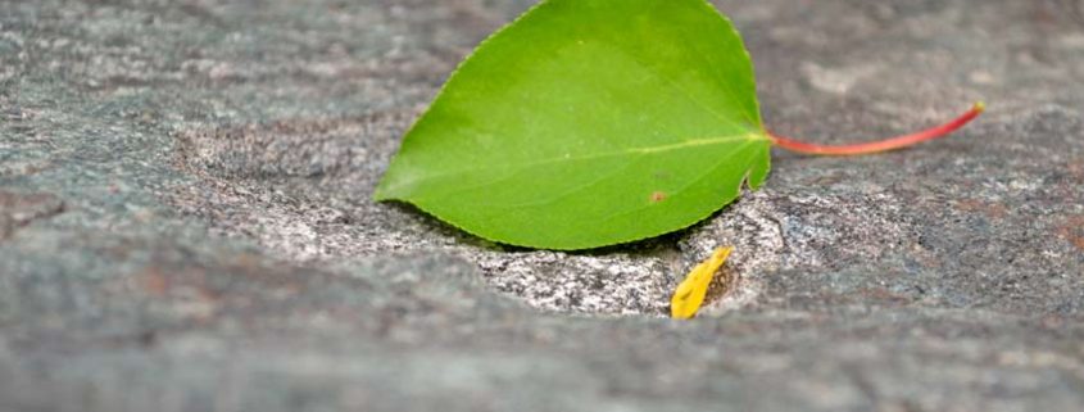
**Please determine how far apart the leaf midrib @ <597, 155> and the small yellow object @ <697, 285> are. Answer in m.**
0.030

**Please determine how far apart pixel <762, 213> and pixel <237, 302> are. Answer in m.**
0.085

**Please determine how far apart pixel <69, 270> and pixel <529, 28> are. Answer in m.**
0.081

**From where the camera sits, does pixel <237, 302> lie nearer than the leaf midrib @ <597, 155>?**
yes

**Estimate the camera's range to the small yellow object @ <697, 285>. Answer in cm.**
26.9

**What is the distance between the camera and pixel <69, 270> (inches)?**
9.3

